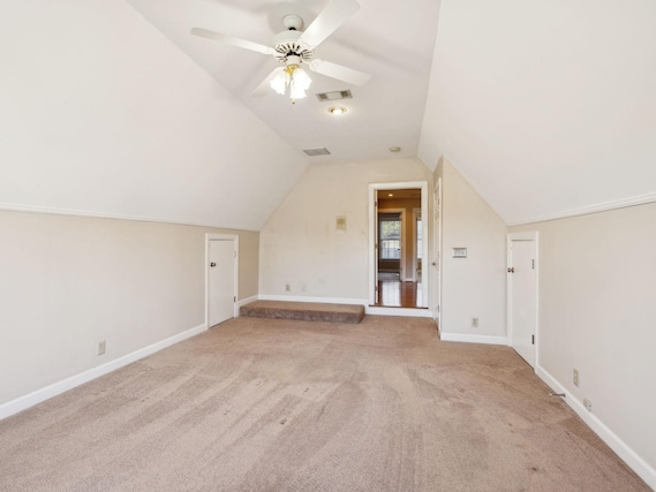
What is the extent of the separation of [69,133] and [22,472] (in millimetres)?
1997

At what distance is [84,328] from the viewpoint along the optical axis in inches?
106

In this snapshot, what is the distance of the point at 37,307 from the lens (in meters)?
2.35

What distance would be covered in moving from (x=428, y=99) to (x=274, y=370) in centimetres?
296

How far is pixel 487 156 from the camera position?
2.94m

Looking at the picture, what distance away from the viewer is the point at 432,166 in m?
4.92

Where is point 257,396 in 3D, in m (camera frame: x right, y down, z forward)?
(-0.55, 1.18, 2.53)

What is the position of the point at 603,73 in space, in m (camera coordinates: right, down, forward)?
(1.17, -0.74, 1.41)

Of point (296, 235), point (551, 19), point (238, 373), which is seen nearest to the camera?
point (551, 19)

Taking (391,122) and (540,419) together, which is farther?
(391,122)

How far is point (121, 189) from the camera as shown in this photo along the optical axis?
2.80 metres

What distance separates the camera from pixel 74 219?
2.63 meters

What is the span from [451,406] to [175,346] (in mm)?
2946

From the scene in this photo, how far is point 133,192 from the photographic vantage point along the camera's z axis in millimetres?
2942

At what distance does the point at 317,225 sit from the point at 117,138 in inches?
142

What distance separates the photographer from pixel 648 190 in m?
1.61

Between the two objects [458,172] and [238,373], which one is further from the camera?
[458,172]

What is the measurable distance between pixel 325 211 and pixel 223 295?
220 cm

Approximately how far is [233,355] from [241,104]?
258 centimetres

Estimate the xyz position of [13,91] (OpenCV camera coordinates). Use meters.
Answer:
(-1.71, -0.84, 1.73)

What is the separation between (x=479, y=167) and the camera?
130 inches

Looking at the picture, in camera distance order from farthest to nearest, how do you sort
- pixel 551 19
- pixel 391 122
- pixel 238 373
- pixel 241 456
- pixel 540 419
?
pixel 391 122
pixel 238 373
pixel 540 419
pixel 241 456
pixel 551 19

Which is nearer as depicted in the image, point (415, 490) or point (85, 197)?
point (415, 490)
